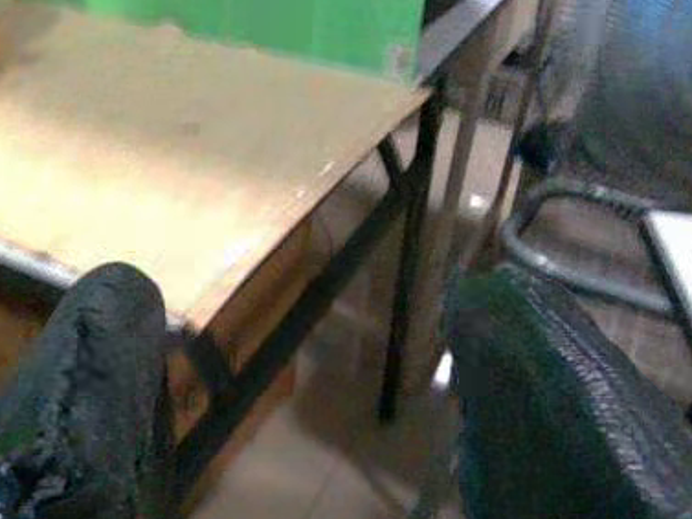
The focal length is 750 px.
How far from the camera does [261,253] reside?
15.32 inches

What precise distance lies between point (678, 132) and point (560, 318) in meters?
0.718

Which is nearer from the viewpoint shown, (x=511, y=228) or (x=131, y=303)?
(x=131, y=303)

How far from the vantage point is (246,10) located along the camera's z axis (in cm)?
61.4

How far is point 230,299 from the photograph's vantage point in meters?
0.360

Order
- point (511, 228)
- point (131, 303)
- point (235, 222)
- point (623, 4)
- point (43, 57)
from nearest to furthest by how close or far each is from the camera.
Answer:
point (131, 303) → point (235, 222) → point (43, 57) → point (623, 4) → point (511, 228)

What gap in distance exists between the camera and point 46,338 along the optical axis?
75 millimetres

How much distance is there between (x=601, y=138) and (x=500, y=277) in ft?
2.500

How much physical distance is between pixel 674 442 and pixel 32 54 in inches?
24.57

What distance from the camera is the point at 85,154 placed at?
0.461 metres

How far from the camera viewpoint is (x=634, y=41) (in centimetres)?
71.8

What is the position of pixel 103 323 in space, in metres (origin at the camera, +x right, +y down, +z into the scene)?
(-0.027, 0.007, 0.079)

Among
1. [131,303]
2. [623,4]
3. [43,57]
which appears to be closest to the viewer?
[131,303]

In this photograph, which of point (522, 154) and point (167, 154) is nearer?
point (167, 154)

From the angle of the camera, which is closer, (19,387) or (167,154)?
(19,387)

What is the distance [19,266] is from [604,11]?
59.5 centimetres

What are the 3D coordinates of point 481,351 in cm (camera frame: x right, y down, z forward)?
(1.6, 1.1, 9.0)

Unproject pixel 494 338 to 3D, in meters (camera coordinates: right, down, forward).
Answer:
(0.016, 0.009, 0.087)

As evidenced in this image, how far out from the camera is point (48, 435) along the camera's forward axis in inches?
2.41

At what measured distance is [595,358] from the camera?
76 millimetres

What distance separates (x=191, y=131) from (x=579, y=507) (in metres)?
0.462

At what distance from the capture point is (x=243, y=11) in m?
0.617

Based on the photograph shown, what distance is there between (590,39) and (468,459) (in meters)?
0.728
